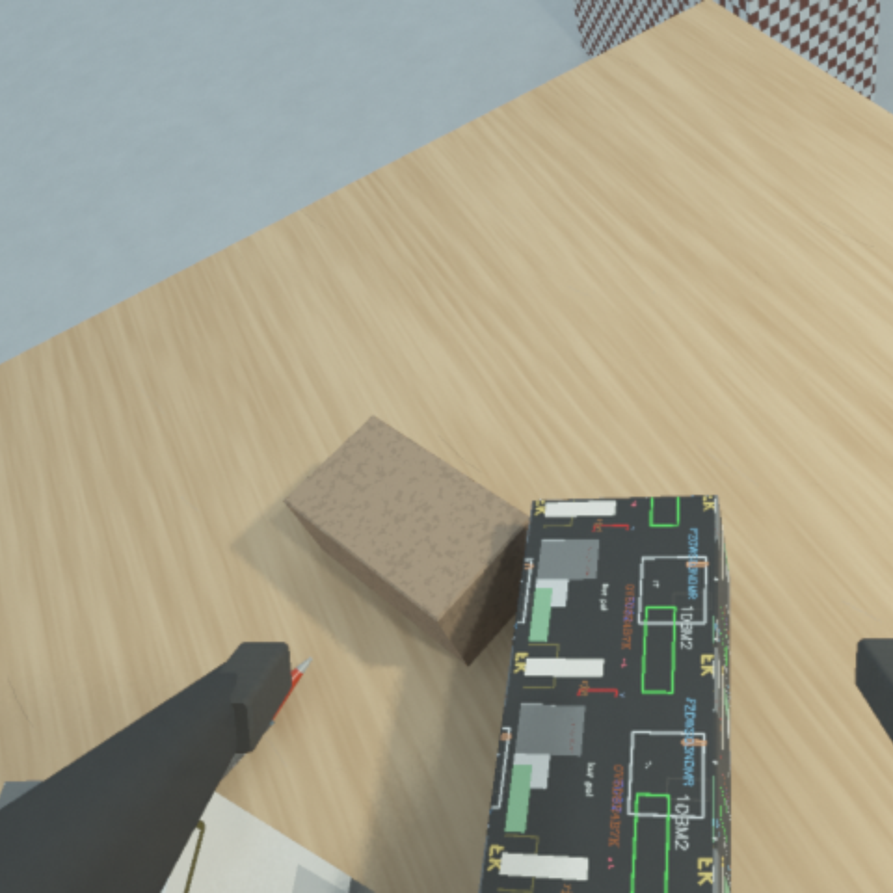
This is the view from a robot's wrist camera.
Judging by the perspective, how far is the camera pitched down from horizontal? 49 degrees.
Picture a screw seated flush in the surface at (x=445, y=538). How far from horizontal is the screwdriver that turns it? 90 degrees.
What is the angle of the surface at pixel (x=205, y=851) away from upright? 0 degrees.
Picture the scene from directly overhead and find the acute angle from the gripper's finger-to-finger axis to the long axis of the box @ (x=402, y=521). 41 degrees.
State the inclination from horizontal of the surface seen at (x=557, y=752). 0 degrees.
